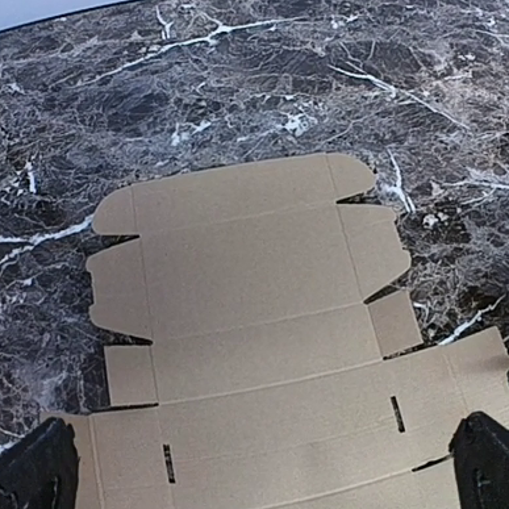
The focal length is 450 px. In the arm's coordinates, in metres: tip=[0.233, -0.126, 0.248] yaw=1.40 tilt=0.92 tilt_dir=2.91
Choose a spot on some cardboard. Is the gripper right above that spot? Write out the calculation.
Cardboard: pixel (286, 418)
Going straight down, the gripper lands at: (246, 441)
Error right in the picture ≈ 0.029 m
Error up in the picture ≈ 0.017 m
Picture right, in the arm's axes = (cos(yaw), sin(yaw)) = (cos(1.40), sin(1.40)) = (0.170, 0.985)
Picture up, in the arm's axes = (-sin(yaw), cos(yaw)) = (-0.985, 0.170)
Move = error right · picture right + error up · picture up = 0.029 · (0.170, 0.985) + 0.017 · (-0.985, 0.170) = (-0.012, 0.031) m
New position = tip + move = (0.233, -0.126) + (-0.012, 0.031) = (0.221, -0.095) m
Distance to move = √((-0.012)² + 0.031²) = 0.033 m
Lined up (within 0.02 m)? 0.033 ≥ 0.02, so no
